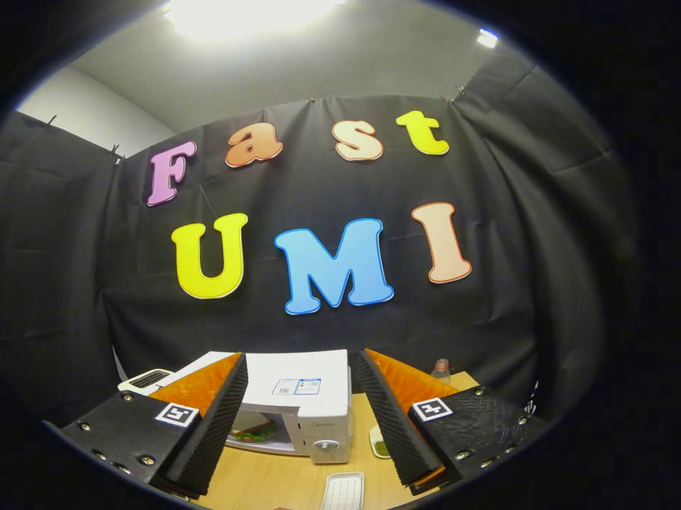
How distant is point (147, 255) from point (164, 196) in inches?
11.31

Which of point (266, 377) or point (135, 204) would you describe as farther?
point (135, 204)

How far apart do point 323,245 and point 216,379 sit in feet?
2.058

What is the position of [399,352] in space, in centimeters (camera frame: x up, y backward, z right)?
(-35.5, -66.5, 20.8)

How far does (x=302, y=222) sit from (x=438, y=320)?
58.3cm

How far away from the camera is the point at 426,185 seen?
2.428 ft

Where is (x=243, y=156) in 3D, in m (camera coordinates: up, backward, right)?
(0.436, -0.731, -0.350)

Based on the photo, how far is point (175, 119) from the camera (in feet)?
4.575

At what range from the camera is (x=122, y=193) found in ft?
2.229

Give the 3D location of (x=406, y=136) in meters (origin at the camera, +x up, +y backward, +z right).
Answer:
(0.538, -0.776, 0.294)

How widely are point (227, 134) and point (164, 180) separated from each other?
1.167 feet

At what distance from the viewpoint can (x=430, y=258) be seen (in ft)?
2.313

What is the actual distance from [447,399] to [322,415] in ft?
0.992

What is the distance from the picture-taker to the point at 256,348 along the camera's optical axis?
0.659 m

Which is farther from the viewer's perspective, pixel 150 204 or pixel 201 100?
pixel 201 100

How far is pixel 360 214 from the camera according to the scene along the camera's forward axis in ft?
2.381

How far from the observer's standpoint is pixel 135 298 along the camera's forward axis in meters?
0.610

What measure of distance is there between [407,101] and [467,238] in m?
0.770

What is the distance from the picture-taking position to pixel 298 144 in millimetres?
755

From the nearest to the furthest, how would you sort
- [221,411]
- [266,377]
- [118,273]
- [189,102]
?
[221,411], [266,377], [118,273], [189,102]

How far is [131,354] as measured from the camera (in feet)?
1.808

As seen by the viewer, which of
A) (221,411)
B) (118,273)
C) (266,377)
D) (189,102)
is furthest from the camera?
(189,102)
